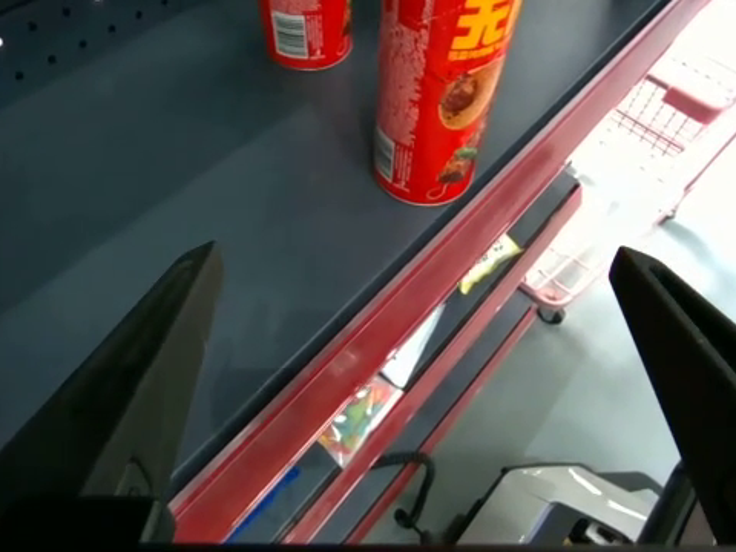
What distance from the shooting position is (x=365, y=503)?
0.98m

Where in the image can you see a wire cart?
[660, 123]

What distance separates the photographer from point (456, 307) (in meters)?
0.75

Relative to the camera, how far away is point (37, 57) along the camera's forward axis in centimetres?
36.9

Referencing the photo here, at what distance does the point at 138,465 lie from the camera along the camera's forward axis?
3.21 inches

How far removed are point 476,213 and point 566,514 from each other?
817 millimetres

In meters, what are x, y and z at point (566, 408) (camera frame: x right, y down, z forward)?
(0.498, 0.334, 1.242)

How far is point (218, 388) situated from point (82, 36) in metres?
0.30

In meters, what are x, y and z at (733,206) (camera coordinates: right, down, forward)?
(1.103, -0.211, 1.483)

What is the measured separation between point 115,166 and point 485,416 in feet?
3.49

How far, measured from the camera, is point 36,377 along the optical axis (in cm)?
26.4

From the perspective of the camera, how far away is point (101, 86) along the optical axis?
0.39m

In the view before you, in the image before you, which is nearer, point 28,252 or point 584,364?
point 28,252

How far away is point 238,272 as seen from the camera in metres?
0.30

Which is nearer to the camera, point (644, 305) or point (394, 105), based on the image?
point (644, 305)

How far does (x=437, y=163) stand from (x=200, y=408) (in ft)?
0.62

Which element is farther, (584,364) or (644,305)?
(584,364)

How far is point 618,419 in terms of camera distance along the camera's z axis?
1235mm
